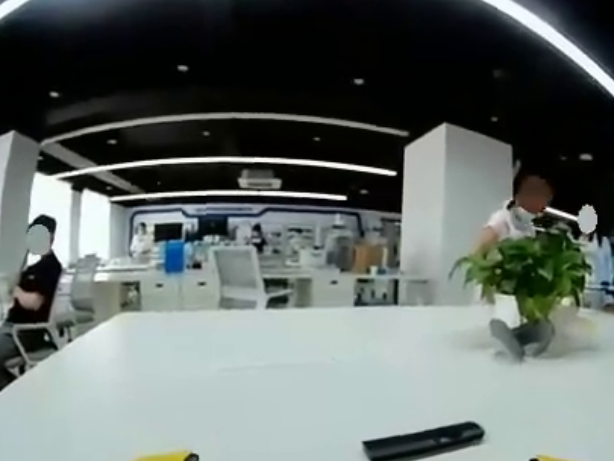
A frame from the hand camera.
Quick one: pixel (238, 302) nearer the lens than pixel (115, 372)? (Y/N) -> N.
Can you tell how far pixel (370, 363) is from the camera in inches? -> About 22.9 inches.
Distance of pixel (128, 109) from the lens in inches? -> About 111.0 inches.
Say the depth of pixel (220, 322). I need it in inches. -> About 36.8 inches.
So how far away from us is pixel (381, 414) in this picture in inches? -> About 14.7 inches.
